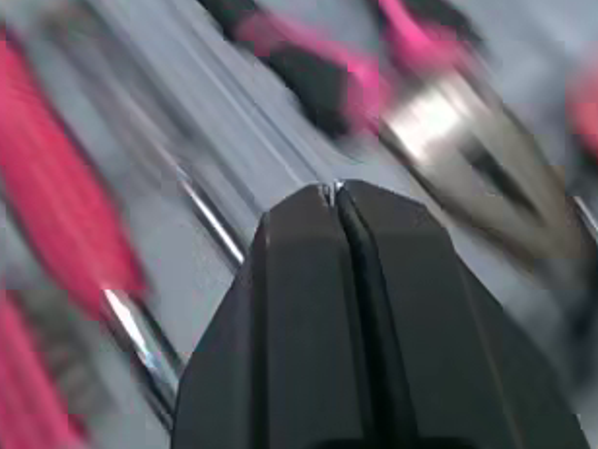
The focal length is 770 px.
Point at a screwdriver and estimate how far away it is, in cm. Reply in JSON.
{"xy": [57, 197], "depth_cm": 20.1}
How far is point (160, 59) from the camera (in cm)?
22.4
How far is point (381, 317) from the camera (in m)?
0.067
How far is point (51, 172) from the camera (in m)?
0.206
